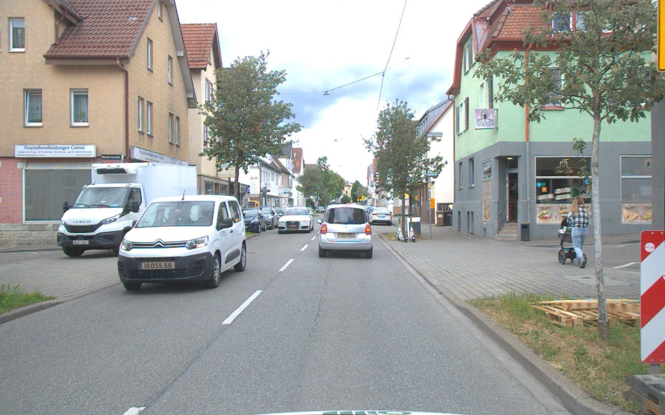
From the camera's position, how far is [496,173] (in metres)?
24.4

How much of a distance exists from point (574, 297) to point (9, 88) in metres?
23.8

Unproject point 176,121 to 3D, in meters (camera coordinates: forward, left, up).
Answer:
(30.94, 8.92, 4.39)

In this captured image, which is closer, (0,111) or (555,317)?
(555,317)

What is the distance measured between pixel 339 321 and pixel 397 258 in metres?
9.80

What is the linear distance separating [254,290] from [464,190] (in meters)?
22.4

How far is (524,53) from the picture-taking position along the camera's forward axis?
7041mm

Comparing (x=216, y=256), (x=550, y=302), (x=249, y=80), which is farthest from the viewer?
(x=249, y=80)

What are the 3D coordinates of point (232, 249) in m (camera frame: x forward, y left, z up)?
(11.99, 2.27, -0.94)

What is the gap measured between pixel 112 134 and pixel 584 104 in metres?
20.9

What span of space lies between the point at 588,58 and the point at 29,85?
23.5 metres

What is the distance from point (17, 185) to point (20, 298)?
16.9 meters

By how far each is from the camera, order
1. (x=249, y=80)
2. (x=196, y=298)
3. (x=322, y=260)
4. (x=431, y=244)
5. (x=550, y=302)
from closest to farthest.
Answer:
(x=550, y=302) → (x=196, y=298) → (x=322, y=260) → (x=431, y=244) → (x=249, y=80)

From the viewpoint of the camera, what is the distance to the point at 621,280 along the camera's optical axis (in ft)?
35.1

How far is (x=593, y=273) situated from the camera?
1181cm

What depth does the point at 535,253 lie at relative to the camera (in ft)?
57.8

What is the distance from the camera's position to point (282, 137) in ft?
89.9

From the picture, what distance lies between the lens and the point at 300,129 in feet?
95.2

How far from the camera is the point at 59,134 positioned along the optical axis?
23.6m

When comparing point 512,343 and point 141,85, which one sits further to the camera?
point 141,85

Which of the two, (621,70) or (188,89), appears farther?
(188,89)

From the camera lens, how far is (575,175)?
2691 cm

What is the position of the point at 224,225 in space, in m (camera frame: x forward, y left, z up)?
(11.70, 2.38, -0.42)
